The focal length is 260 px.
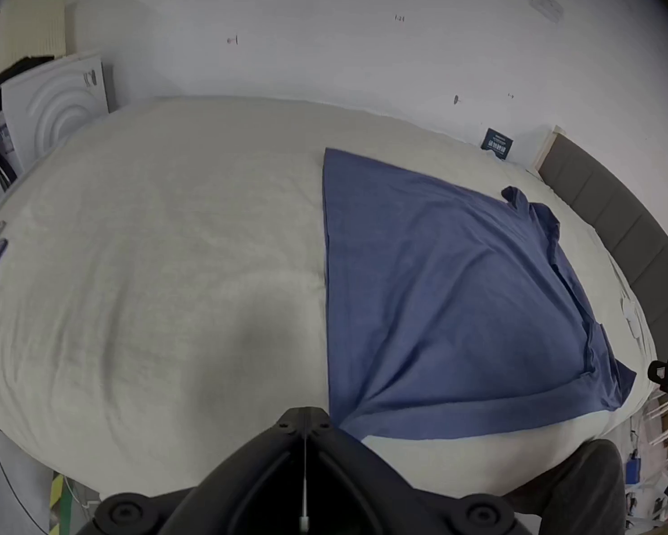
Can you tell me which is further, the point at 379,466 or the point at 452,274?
the point at 452,274

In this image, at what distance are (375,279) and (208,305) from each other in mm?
176

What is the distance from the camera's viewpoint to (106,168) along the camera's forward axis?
340 millimetres

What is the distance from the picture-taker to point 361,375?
20.8 cm

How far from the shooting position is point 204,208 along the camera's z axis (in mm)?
302

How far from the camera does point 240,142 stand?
45.8 centimetres

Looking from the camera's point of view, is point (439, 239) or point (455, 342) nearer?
point (455, 342)

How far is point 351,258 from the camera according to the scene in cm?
29.5

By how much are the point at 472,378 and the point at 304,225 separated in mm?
262

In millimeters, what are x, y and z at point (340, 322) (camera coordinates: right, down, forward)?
(7, 51, 237)

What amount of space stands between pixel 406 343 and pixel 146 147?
0.597m

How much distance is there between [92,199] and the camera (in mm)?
279

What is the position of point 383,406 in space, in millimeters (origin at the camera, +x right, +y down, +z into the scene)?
(45, 115, 192)

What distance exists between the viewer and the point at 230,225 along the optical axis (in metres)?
0.289

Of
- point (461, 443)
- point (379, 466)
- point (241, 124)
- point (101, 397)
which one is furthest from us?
point (241, 124)

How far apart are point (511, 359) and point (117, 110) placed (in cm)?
136.7

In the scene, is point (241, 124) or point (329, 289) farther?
point (241, 124)

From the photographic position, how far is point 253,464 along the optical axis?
0.057m

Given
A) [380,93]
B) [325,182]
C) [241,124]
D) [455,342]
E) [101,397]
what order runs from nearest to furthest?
1. [101,397]
2. [455,342]
3. [325,182]
4. [241,124]
5. [380,93]

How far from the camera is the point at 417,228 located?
36.7 centimetres

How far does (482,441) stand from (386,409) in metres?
0.124

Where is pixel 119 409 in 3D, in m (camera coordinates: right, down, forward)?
(-0.173, 0.111, 0.135)

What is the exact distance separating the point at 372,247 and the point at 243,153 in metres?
0.300
